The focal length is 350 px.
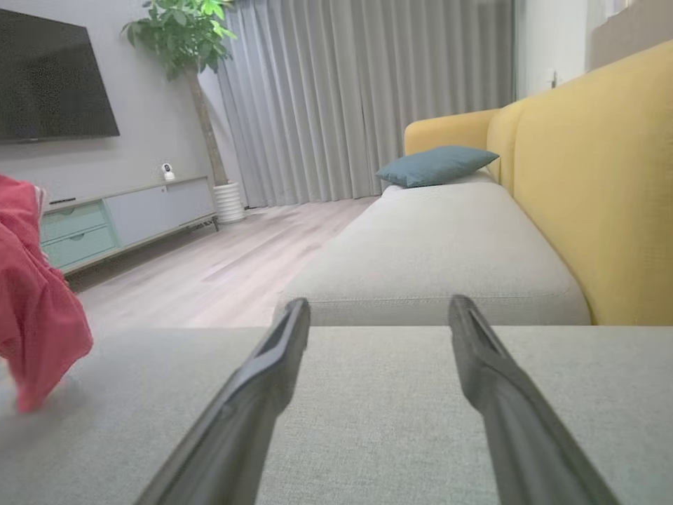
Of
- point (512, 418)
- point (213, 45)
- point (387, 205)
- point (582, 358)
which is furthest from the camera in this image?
point (213, 45)

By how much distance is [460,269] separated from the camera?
58.5 centimetres

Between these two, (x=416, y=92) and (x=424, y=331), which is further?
(x=416, y=92)

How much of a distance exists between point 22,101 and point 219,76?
2.17 meters

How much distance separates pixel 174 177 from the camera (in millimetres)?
3271

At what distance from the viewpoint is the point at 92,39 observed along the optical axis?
8.746 ft

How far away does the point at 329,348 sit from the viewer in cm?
38.7

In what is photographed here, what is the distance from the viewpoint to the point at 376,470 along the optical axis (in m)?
0.22

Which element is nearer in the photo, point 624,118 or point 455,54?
point 624,118

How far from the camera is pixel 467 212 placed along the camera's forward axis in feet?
3.10

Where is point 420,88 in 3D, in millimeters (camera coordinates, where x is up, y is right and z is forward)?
(1564, 809, 3341)

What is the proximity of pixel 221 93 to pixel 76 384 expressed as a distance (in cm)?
415.6

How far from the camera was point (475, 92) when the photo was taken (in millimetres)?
3195

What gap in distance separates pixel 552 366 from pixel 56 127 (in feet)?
9.55

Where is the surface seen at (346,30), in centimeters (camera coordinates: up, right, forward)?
(208.5, 10.5, 340.0)

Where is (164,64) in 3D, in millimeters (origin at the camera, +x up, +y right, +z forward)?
(1619, -1474, 3242)

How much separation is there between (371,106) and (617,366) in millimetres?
3616

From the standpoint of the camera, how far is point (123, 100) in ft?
9.42

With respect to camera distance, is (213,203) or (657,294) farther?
(213,203)

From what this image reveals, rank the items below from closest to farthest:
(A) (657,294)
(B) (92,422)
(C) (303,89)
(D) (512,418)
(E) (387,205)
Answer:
(D) (512,418) < (B) (92,422) < (A) (657,294) < (E) (387,205) < (C) (303,89)

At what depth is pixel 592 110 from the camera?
1.801ft

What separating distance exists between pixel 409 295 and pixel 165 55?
11.440 feet

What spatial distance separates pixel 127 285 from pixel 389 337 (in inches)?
83.51
